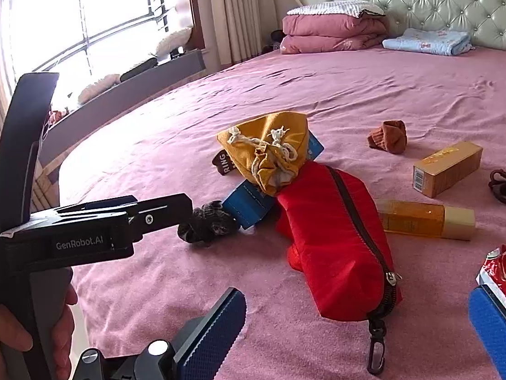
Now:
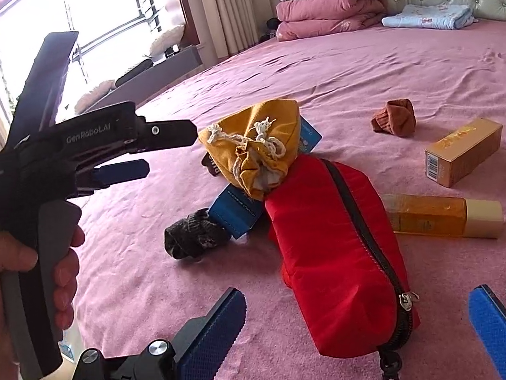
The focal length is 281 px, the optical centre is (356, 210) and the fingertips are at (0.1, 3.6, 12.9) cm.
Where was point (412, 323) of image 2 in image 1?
[395, 298]
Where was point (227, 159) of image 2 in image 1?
[245, 158]
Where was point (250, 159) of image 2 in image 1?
[268, 159]
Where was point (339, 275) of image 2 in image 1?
[339, 254]
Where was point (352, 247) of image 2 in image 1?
[349, 235]
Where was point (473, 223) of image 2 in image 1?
[449, 226]
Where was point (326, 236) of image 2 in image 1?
[329, 225]
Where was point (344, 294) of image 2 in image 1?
[343, 267]
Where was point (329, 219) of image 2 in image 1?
[331, 213]
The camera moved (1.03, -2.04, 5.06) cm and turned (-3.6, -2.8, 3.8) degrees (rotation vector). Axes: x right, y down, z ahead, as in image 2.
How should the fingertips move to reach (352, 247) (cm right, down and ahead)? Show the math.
Same point in image 1: (349, 235)
Lens distortion: small
Corrected for the turn = (349, 235) rotated by (3.6, 2.8, -3.8) degrees = (364, 217)
Parallax in y = 217 − 247 = -30 px
Pixels from centre = 217 − 210 = 7 px
Depth = (focal length × move down − pixels from centre × move ahead) ÷ parallax = (281 × (-2.04) − 7 × 5.06) ÷ (-30) = (-573.24 − 35.42) ÷ (-30) = -608.66 ÷ (-30) = 20.3 cm
Right of the camera = (x − centre x) × depth ÷ focal length = (352 − 356) × 20.3 ÷ 281 = -0.3 cm
Down from the camera = (y − centre y) × depth ÷ focal length = (247 − 210) × 20.3 ÷ 281 = 2.7 cm
From the fingertips = (right, down, depth) − fingertips = (-0.3, 2.7, 20.3) − (0.1, 3.6, 12.9) = (-0.4, -0.9, 7.4) cm
Between the fingers? no
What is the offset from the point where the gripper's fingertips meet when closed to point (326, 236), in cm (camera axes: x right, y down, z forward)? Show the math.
Same point in image 1: (329, 225)
Lens distortion: small
Corrected for the turn = (329, 225) rotated by (3.6, 2.8, -3.8) degrees = (343, 209)
Parallax in y = 209 − 236 = -27 px
Pixels from centre = 209 − 210 = -1 px
Depth = (focal length × move down − pixels from centre × move ahead) ÷ parallax = (281 × (-2.04) − (-1) × 5.06) ÷ (-27) = (-573.24 − (-5.06)) ÷ (-27) = -568.18 ÷ (-27) = 21.0 cm
Right of the camera = (x − centre x) × depth ÷ focal length = (326 − 356) × 21.0 ÷ 281 = -2.2 cm
Down from the camera = (y − centre y) × depth ÷ focal length = (236 − 210) × 21.0 ÷ 281 = 1.9 cm
From the fingertips = (right, down, depth) − fingertips = (-2.2, 1.9, 21.0) − (0.1, 3.6, 12.9) = (-2.3, -1.7, 8.1) cm
Between the fingers? no
